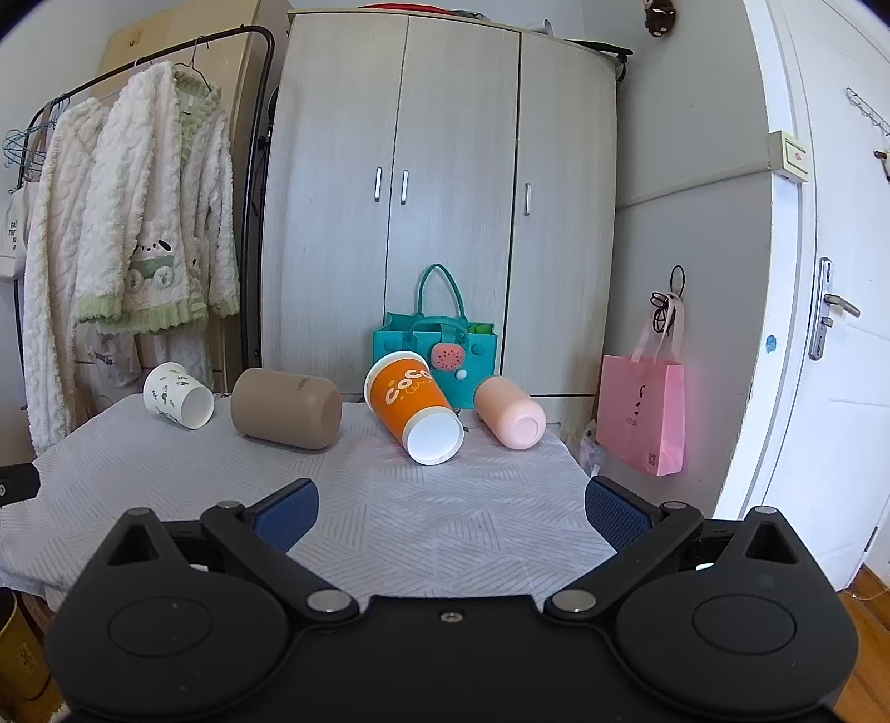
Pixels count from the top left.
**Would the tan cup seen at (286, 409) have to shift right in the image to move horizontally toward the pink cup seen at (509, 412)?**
Yes

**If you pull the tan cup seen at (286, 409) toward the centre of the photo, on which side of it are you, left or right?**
Right

